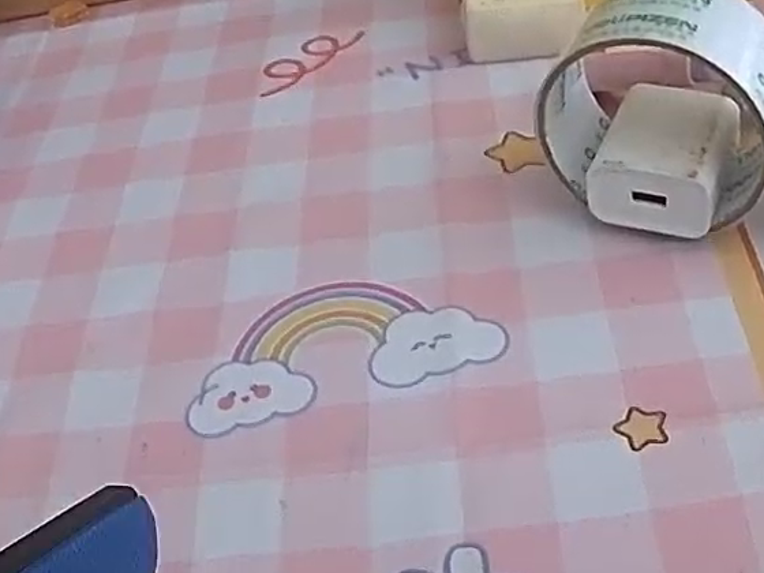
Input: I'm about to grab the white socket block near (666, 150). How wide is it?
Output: approximately 1.7 inches
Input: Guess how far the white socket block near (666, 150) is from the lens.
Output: approximately 13.3 inches
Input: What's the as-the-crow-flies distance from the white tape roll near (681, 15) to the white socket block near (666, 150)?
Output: approximately 1.9 inches
